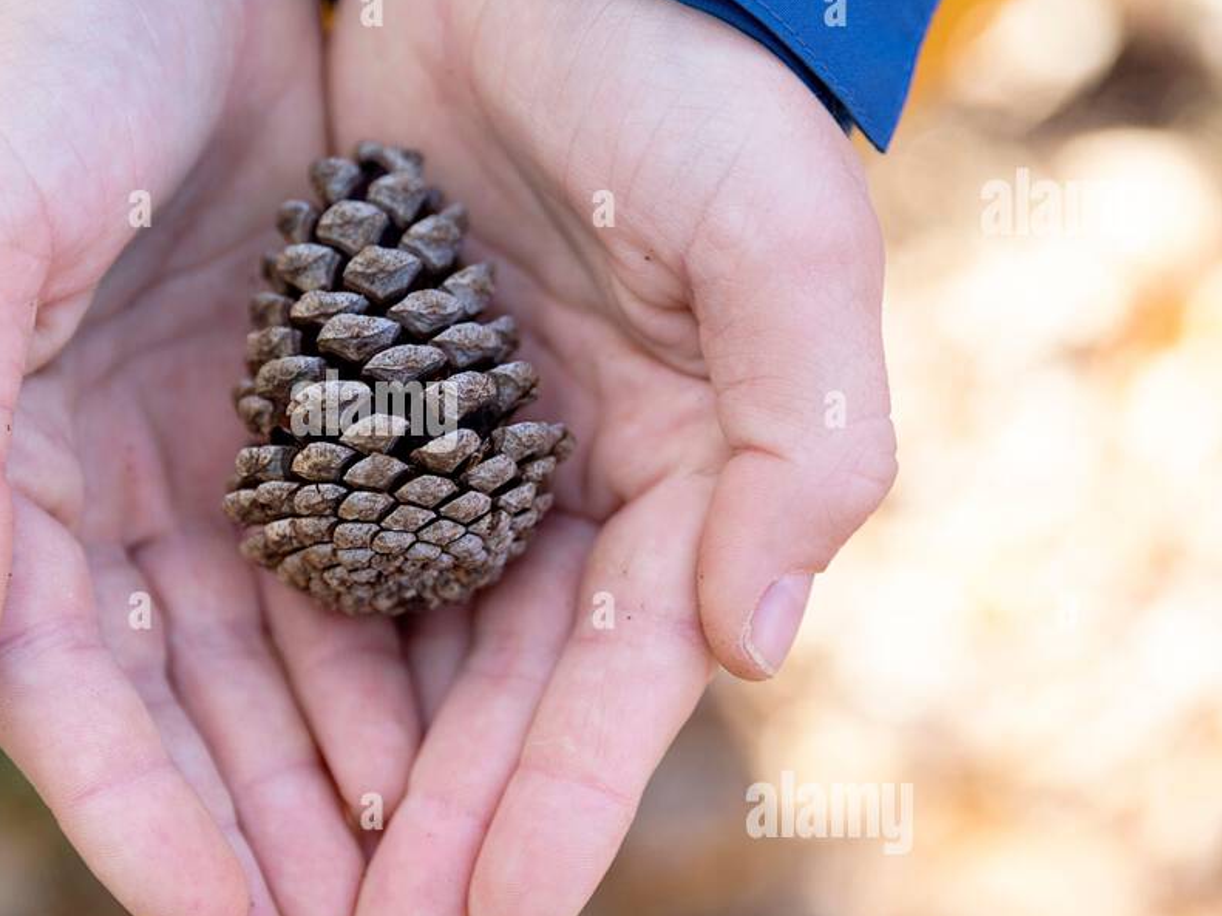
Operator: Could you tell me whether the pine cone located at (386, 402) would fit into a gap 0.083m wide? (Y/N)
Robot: Y.
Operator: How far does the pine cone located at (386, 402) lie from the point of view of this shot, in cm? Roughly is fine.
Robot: 31cm.
